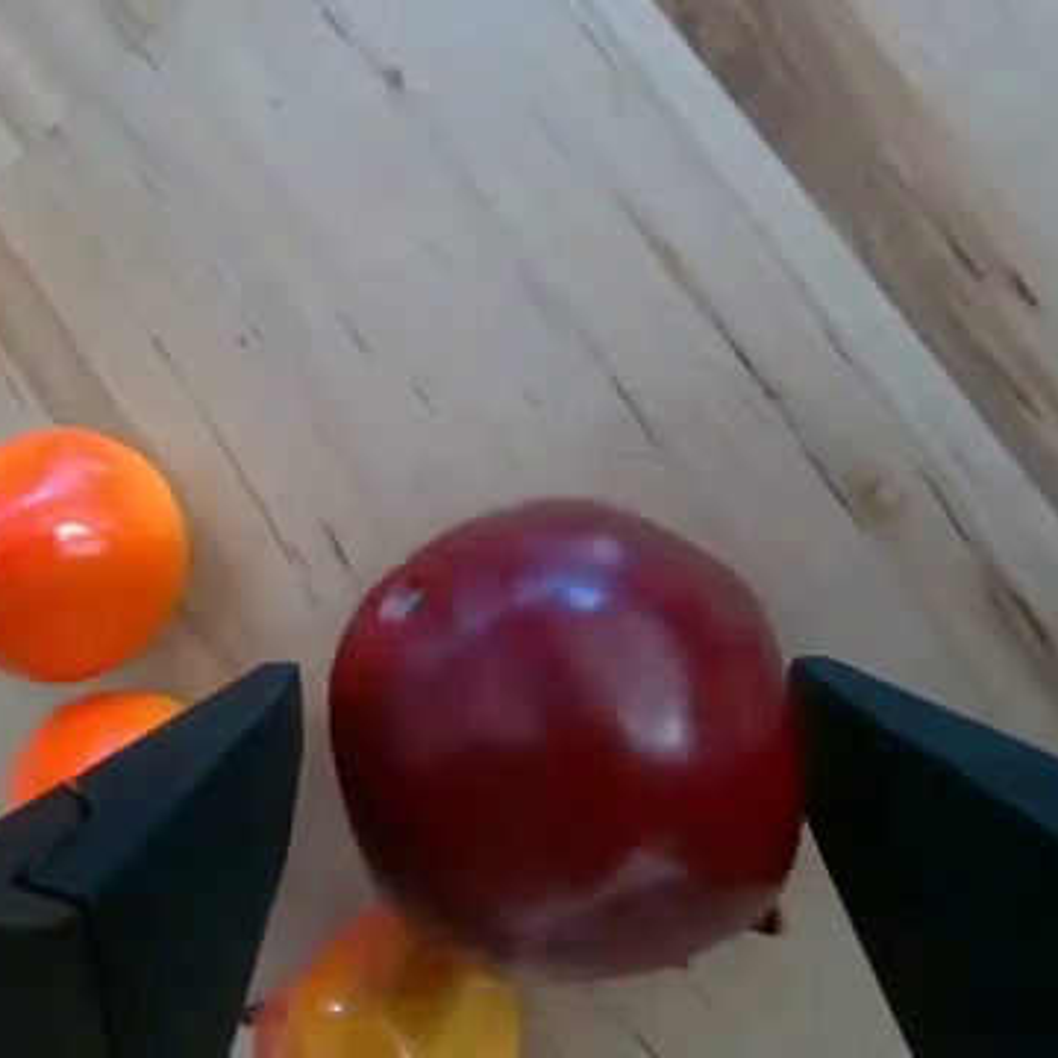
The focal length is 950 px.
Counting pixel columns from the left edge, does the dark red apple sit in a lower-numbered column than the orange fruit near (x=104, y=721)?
No.
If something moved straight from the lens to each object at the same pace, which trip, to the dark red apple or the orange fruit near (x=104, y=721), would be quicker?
The dark red apple.
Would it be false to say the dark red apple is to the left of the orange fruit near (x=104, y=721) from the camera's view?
Yes.
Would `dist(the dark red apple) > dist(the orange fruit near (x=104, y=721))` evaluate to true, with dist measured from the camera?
No.
